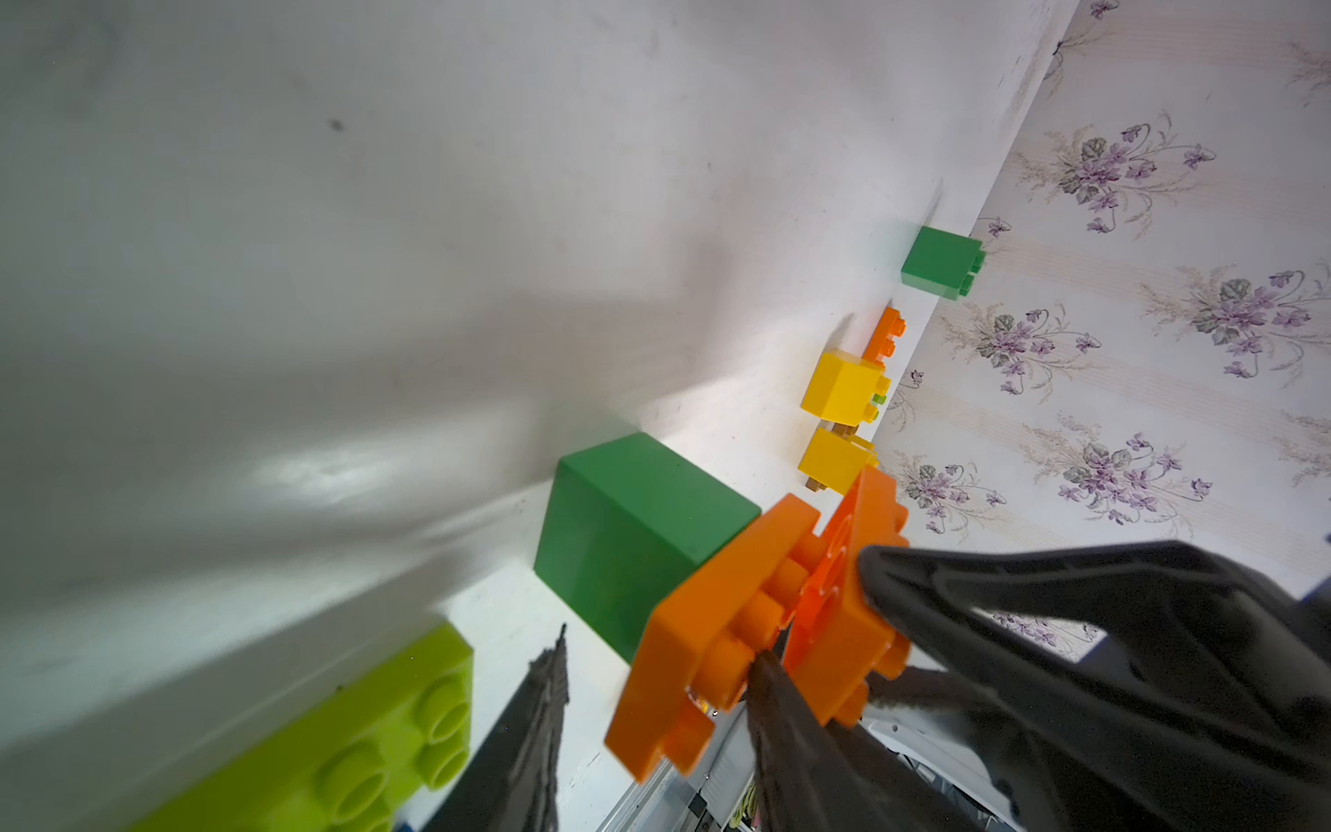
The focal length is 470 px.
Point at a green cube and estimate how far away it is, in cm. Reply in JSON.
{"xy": [632, 532], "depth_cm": 9.5}
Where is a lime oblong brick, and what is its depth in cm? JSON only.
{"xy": [344, 750], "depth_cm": 7.6}
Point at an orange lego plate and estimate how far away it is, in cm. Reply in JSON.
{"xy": [691, 632], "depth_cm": 7.3}
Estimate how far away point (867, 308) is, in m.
0.295
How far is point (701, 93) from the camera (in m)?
0.089
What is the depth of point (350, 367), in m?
0.060
